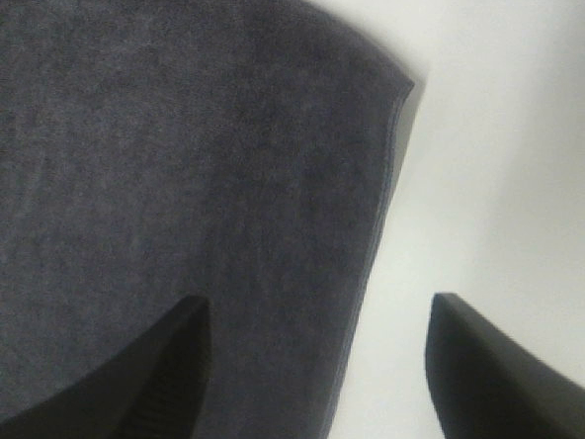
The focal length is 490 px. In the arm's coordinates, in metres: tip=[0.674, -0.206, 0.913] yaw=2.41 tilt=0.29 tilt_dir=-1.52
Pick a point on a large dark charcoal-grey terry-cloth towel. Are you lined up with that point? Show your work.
Large dark charcoal-grey terry-cloth towel: pixel (196, 131)
Spot straight below the gripper: (368, 212)
Offset right in the image ~ -0.102 m
Offset up in the image ~ 0.044 m
Image right, in the arm's axes = (cos(yaw), sin(yaw)) = (cos(2.41), sin(2.41)) = (-0.744, 0.668)
Image up, in the arm's axes = (-sin(yaw), cos(yaw)) = (-0.668, -0.744)
Move = offset right * image right + offset up * image up = -0.102 * (-0.744, 0.668) + 0.044 * (-0.668, -0.744) = (0.046, -0.101) m
Target = tip + move = (0.674, -0.206) + (0.046, -0.101) = (0.720, -0.307) m
Length of the move = sqrt(0.046**2 + (-0.101)**2) = 0.111 m
Lined up (within 0.02 m)? 0.111 >= 0.02, so no
